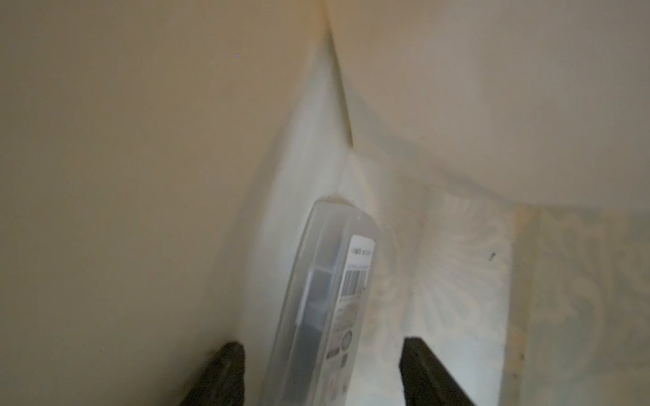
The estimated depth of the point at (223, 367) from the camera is 8 cm.
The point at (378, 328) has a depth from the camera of 21 cm.
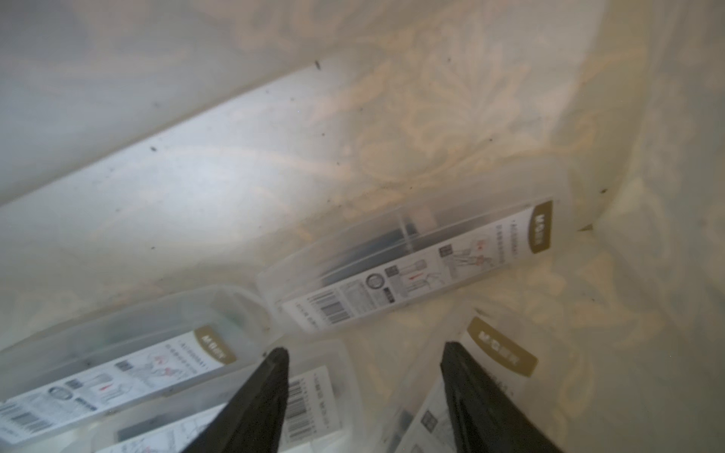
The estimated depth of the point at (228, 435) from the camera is 6 cm.
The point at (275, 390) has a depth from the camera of 8 cm.
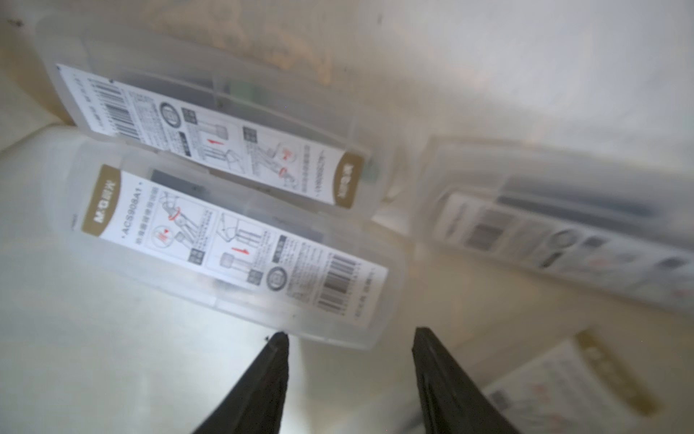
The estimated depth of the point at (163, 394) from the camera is 11 cm.
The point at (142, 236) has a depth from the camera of 10 cm.
